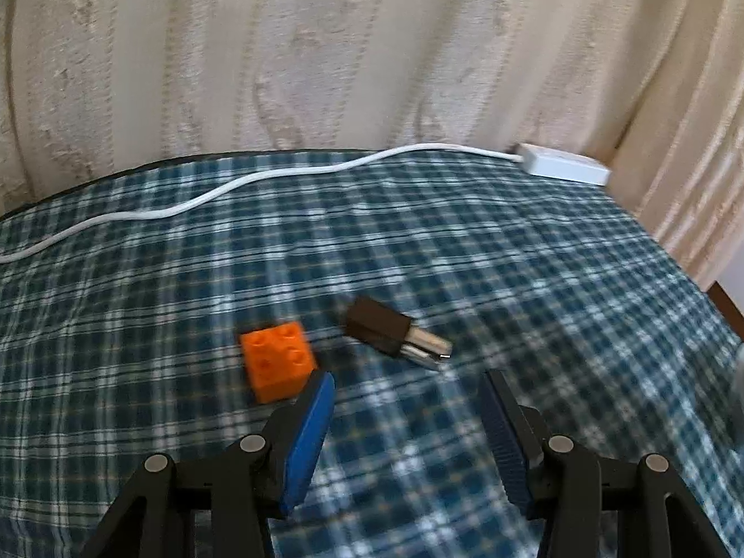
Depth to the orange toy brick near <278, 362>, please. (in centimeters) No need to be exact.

15

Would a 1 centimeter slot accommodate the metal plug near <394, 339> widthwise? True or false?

false

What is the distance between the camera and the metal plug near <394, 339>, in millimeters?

177

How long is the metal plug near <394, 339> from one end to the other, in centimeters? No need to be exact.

6

